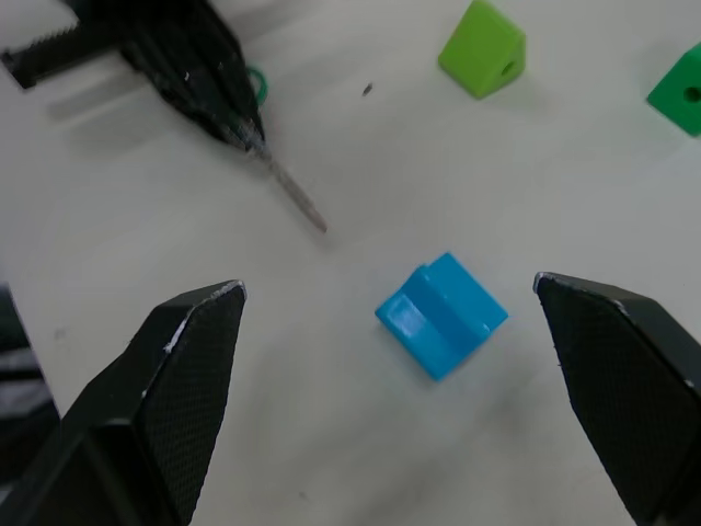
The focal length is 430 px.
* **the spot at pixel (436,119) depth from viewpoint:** 18.8 cm.
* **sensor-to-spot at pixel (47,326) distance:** 14.5 cm.
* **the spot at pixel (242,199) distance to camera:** 16.8 cm.
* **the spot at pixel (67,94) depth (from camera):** 19.3 cm.
